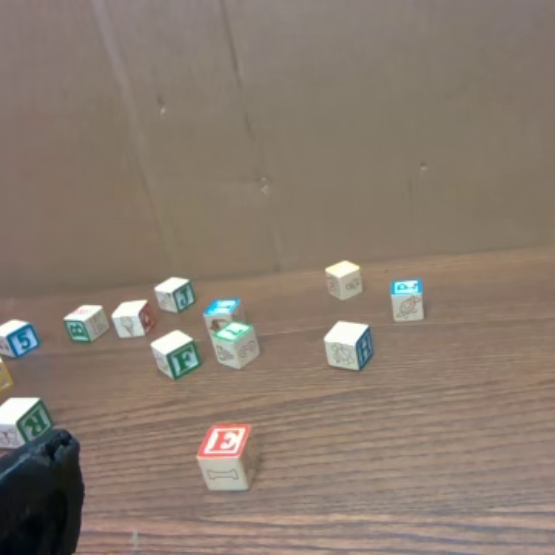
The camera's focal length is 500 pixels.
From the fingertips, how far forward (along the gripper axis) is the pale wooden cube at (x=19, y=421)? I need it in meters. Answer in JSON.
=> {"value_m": 0.234}
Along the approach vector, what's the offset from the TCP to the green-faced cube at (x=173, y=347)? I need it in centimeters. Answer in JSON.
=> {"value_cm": 31.5}
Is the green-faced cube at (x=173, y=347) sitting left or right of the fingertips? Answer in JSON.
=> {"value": "left"}
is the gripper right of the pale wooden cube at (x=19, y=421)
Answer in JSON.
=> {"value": true}
